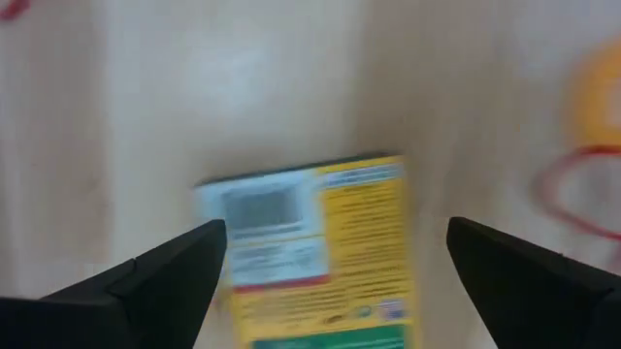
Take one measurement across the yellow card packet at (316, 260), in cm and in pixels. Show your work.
True size: about 6.9 cm
Endpoints: (226, 273), (411, 248)
Size in pixels = sqrt((411 - 226)^2 + (273 - 248)^2) = 187 px
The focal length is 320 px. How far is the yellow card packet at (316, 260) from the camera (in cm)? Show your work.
Distance = focal length * true size / size in pixels = 320 * 6.9 / 187 = 11.8 cm
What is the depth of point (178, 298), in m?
0.07
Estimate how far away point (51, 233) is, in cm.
12.8
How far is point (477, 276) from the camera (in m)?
0.09
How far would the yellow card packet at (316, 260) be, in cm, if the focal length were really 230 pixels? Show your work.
Distance = focal length * true size / size in pixels = 230 * 6.9 / 187 = 8.5 cm
